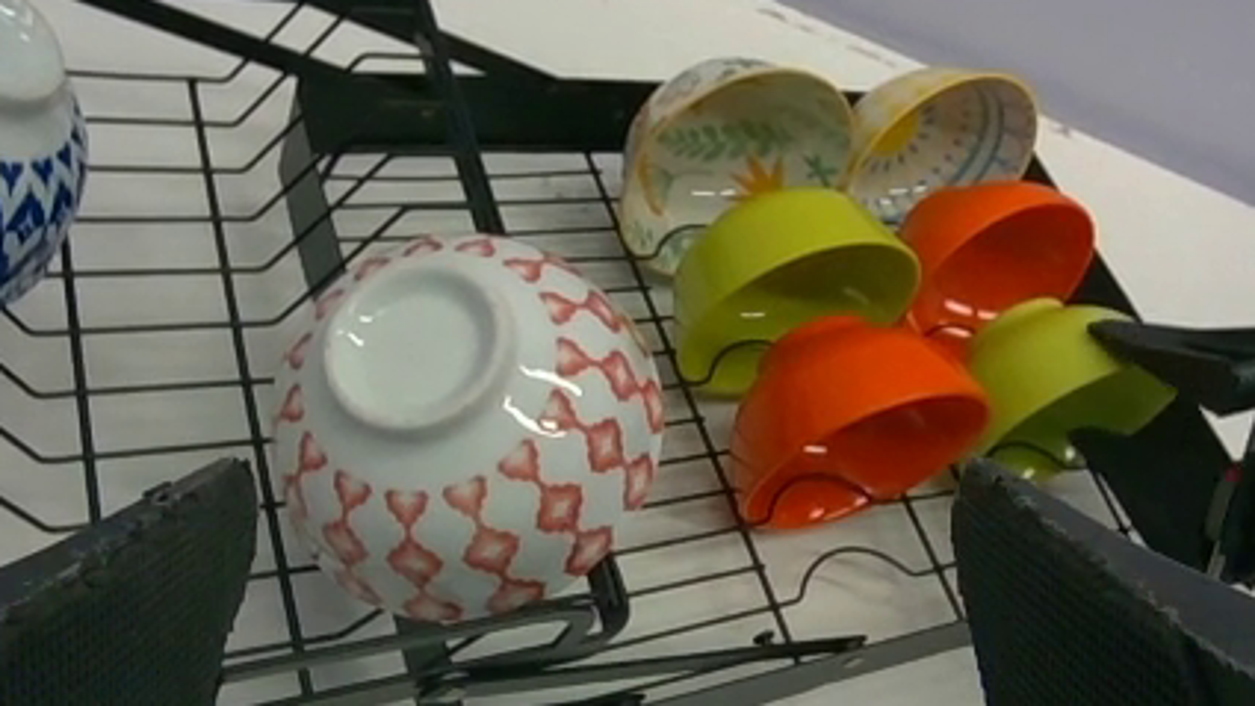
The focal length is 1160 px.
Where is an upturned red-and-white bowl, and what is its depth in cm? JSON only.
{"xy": [465, 423], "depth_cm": 28.4}
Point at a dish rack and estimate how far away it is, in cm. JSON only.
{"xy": [580, 672], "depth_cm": 32.4}
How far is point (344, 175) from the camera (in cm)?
50.6
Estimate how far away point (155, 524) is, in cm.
12.5
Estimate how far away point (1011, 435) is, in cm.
53.4
